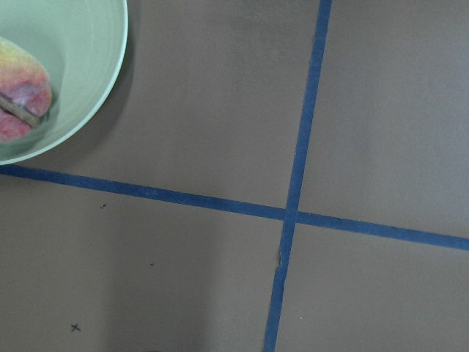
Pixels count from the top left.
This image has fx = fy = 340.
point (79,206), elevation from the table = 0.0 cm
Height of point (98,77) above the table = 1.8 cm
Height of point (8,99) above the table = 5.3 cm
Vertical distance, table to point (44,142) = 2.5 cm
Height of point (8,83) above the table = 5.8 cm
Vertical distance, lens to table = 29.0 cm
